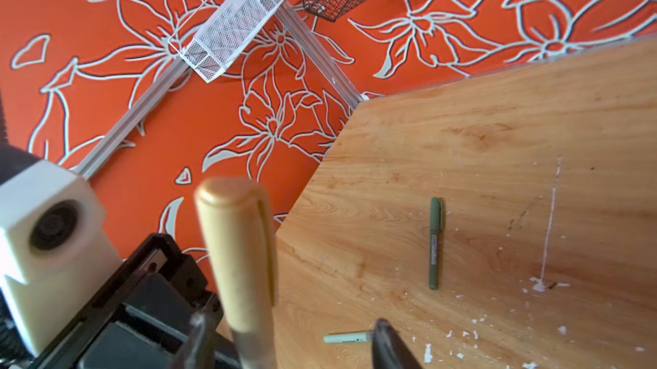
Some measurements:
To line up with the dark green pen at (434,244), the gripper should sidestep right.
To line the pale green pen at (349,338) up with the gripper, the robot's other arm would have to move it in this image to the left.
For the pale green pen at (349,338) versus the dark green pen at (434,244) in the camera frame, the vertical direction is down.
